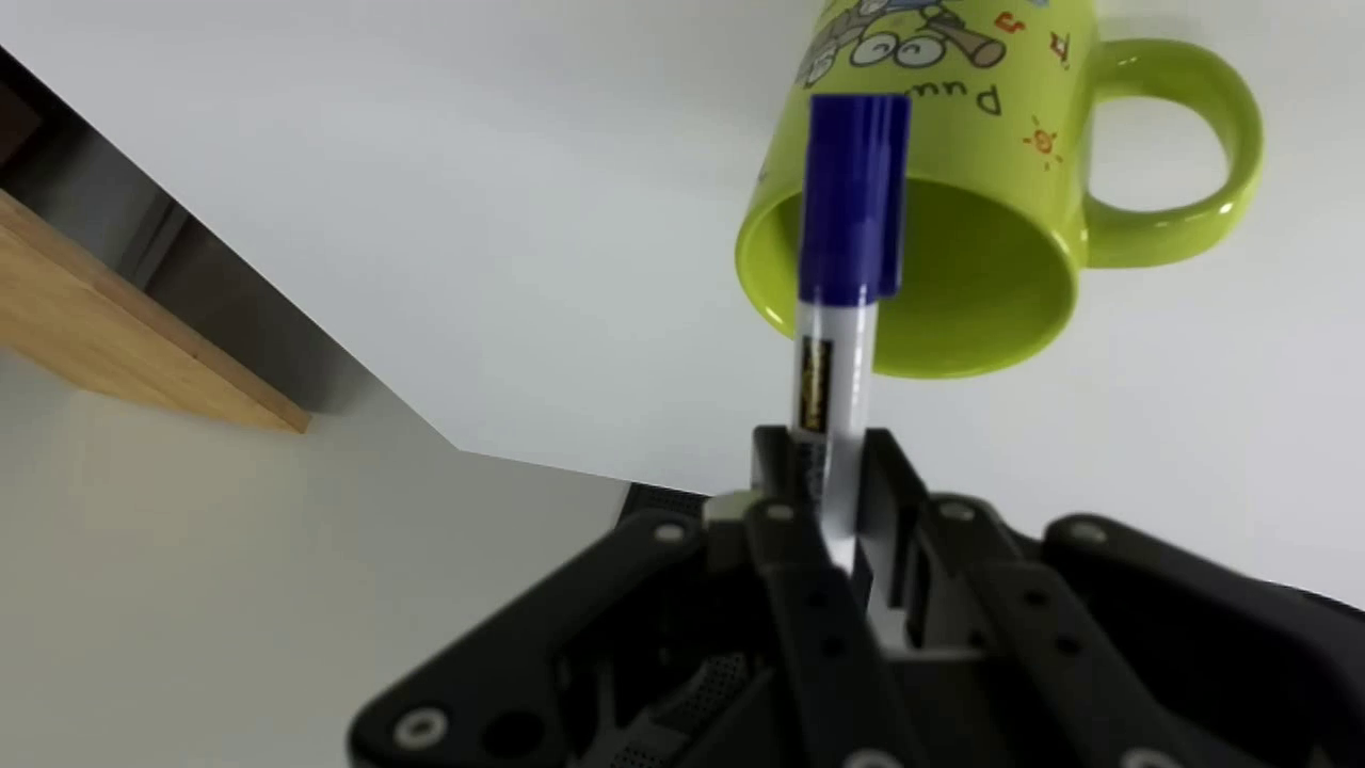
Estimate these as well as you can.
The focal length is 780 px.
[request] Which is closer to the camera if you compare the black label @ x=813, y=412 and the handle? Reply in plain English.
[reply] The black label is closer.
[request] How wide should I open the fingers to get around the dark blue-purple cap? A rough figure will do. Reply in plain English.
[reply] Roughly 18 millimeters.
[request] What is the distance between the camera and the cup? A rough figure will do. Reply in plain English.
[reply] The camera is 183 millimeters from the cup.
